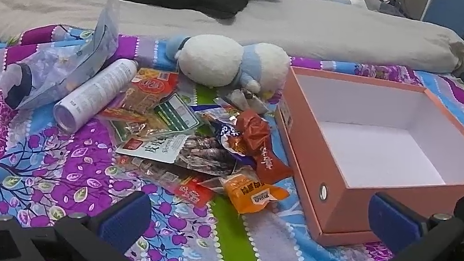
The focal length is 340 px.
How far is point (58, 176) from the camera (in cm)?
41.3
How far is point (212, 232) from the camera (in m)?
0.417
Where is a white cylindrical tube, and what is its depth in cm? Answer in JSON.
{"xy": [72, 111], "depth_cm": 48.3}
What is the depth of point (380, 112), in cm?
71.1
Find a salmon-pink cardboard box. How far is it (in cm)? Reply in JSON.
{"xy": [357, 137], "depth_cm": 68.4}
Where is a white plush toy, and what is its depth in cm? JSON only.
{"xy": [212, 60], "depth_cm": 64.6}
